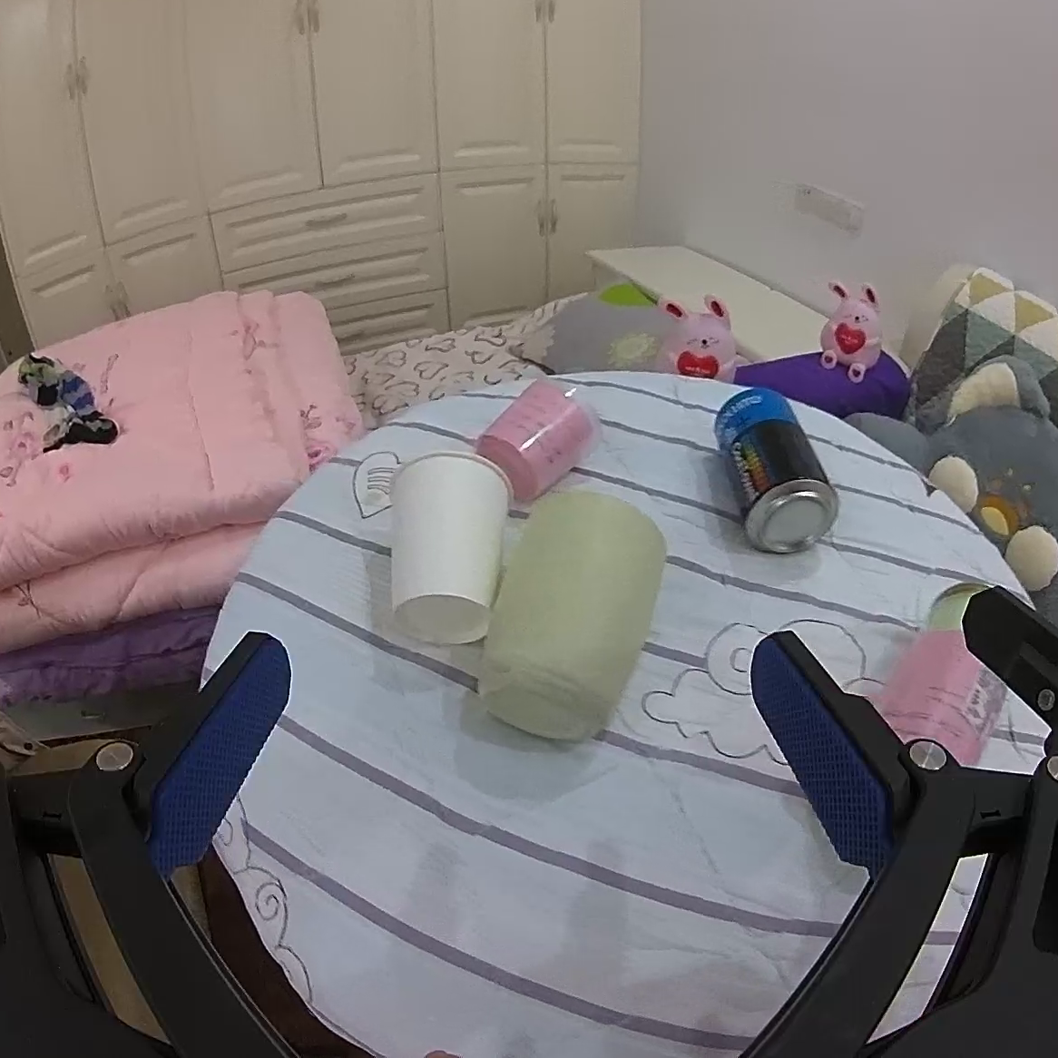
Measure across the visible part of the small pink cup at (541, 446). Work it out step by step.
Actual size: about 5.9 cm
Endpoints: (505, 410), (567, 472)
Apparent size = sqrt((567 - 505)^2 + (472 - 410)^2) = 88 px
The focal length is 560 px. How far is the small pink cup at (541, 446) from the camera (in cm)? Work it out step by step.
Depth = focal length * actual size / apparent size = 560 * 5.9 / 88 = 37.5 cm
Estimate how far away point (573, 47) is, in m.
1.546
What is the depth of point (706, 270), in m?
1.578
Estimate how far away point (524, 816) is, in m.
0.212
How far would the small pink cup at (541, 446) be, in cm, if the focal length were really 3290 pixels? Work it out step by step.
Depth = focal length * actual size / apparent size = 3290 * 5.9 / 88 = 220.6 cm
